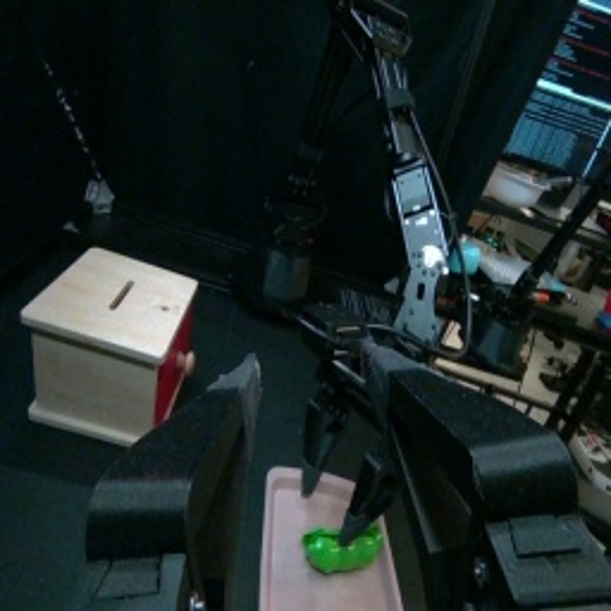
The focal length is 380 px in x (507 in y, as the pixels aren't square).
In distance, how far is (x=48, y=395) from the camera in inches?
16.74

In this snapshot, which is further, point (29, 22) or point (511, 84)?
point (511, 84)

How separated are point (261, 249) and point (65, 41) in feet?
1.43

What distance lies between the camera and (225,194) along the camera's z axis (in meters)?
0.87

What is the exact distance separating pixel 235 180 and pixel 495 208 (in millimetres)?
786

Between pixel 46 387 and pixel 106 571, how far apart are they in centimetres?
43.9

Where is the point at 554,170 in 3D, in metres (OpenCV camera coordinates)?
(0.803, -0.335, 1.197)

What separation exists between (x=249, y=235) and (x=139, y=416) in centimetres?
52.3

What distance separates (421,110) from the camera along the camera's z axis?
2.868ft

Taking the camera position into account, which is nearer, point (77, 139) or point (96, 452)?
point (96, 452)

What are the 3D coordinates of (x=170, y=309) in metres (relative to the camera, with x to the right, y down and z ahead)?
(-0.169, 0.000, 0.466)

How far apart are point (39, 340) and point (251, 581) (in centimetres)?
29.7

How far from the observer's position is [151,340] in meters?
0.42

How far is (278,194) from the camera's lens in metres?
0.73

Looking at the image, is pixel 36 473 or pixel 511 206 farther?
pixel 511 206

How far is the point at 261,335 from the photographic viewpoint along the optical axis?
67.8 centimetres

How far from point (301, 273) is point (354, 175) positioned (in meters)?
0.25

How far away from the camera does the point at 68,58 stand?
0.66 m

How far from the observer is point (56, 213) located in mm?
689

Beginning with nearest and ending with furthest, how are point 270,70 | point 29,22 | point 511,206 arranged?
point 29,22 → point 270,70 → point 511,206

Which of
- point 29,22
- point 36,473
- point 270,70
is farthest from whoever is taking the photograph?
point 270,70

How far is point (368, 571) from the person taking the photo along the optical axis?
0.41 meters

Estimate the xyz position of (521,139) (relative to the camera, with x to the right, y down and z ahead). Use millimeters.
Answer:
(682, -402, 1175)
